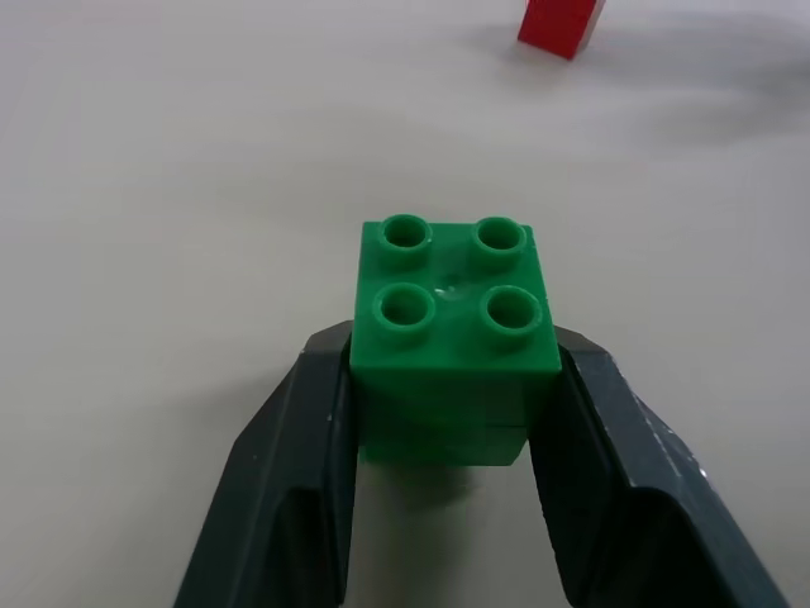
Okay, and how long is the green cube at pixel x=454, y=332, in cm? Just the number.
5
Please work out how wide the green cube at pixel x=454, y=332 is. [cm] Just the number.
3
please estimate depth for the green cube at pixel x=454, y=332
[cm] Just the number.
7
